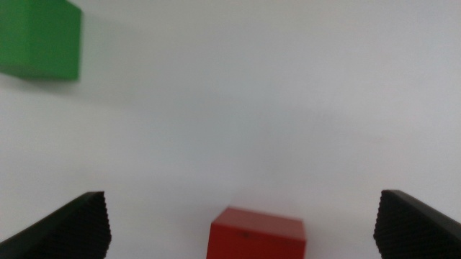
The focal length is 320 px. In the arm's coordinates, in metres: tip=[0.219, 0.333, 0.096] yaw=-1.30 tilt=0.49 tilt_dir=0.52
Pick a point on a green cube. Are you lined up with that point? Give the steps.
Green cube: at (40, 22)
Going straight down, the gripper lands at: (258, 198)
Gap right in the image ≈ -0.123 m
Gap up in the image ≈ 0.103 m
Image right, in the arm's axes = (cos(yaw), sin(yaw)) = (cos(-1.30), sin(-1.30)) = (0.267, -0.964)
Image up, in the arm's axes = (-sin(yaw), cos(yaw)) = (0.964, 0.267)
Move = gap right * image right + gap up * image up = -0.123 * (0.267, -0.964) + 0.103 * (0.964, 0.267) = (0.066, 0.146) m
New position = tip + move = (0.219, 0.333) + (0.066, 0.146) = (0.285, 0.479) m
Length of the move = sqrt(0.066^2 + 0.146^2) = 0.160 m
Lined up (within 0.02 m)? 0.160 >= 0.02, so no
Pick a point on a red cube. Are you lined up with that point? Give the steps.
Red cube: at (252, 234)
Going straight down, the gripper lands at: (258, 198)
Gap right in the image ≈ -0.001 m
Gap up in the image ≈ -0.015 m
Image right, in the arm's axes = (cos(yaw), sin(yaw)) = (cos(-1.30), sin(-1.30)) = (0.267, -0.964)
Image up, in the arm's axes = (-sin(yaw), cos(yaw)) = (0.964, 0.267)
Move = gap right * image right + gap up * image up = -0.001 * (0.267, -0.964) + (-0.015) * (0.964, 0.267) = (-0.015, -0.003) m
New position = tip + move = (0.219, 0.333) + (-0.015, -0.003) = (0.204, 0.330) m
Length of the move = sqrt((-0.015)^2 + (-0.003)^2) = 0.015 m
Lined up (within 0.02 m)? 0.015 < 0.02, so yes
